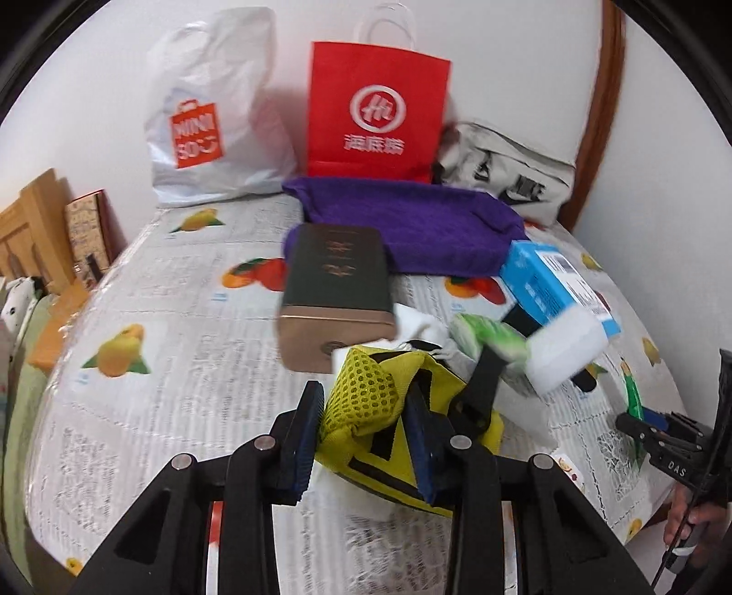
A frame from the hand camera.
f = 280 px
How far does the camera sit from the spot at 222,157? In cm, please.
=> 31.8cm.
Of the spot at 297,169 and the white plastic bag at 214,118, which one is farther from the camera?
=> The spot at 297,169.
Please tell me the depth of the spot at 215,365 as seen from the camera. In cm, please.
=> 20.2cm.
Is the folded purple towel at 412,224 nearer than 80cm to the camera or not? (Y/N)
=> Y.
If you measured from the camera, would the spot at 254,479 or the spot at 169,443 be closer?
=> The spot at 254,479.
